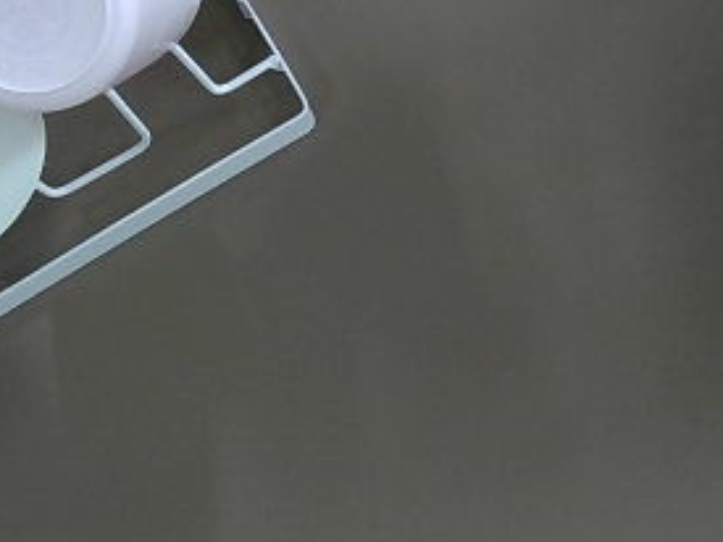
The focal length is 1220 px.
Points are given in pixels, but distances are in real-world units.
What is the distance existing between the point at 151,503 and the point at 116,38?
18.3 centimetres

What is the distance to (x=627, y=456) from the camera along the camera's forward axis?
408 mm

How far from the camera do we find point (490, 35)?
1.502 ft

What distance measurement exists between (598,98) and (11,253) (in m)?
0.226

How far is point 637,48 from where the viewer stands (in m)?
0.447

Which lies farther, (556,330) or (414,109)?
(414,109)

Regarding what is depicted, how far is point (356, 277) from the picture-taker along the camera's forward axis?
43.9cm

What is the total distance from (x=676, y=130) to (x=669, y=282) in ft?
0.185

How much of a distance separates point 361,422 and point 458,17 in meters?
0.157

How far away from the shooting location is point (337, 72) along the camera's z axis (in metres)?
0.463

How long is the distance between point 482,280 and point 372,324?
42mm

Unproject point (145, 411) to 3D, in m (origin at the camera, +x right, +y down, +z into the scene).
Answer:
(-0.077, 0.050, 0.437)

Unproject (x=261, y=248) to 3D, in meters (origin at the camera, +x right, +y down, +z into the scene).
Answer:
(-0.037, -0.008, 0.448)

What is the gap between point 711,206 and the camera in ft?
1.401

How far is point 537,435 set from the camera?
16.30 inches

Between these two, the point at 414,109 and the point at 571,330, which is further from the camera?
the point at 414,109

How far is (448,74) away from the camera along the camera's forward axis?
456 mm

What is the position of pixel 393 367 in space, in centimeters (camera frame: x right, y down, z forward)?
(1.1, 3.4, 42.8)

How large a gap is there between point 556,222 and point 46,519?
0.209 m

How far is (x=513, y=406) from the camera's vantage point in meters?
0.418
